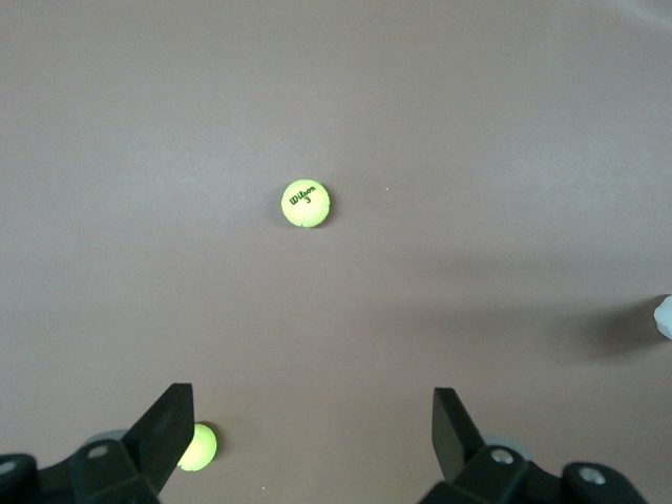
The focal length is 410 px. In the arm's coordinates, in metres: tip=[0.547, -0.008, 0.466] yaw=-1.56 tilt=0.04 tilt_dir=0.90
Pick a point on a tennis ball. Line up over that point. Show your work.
Tennis ball: pixel (307, 196)
Where the gripper would land: (342, 276)
Gap right in the image ≈ -0.044 m
Gap up in the image ≈ 0.119 m
Image right, in the arm's axes = (cos(yaw), sin(yaw)) = (cos(-1.56), sin(-1.56)) = (0.011, -1.000)
Image up, in the arm's axes = (-sin(yaw), cos(yaw)) = (1.000, 0.011)
Move = gap right × image right + gap up × image up = -0.044 × (0.011, -1.000) + 0.119 × (1.000, 0.011) = (0.119, 0.045) m
Target = tip + move = (0.547, -0.008) + (0.119, 0.045) = (0.666, 0.037) m
Distance to move = √(0.119² + 0.045²) = 0.127 m
Lined up to begin with (within 0.02 m)? 0.127 ≥ 0.02, so no
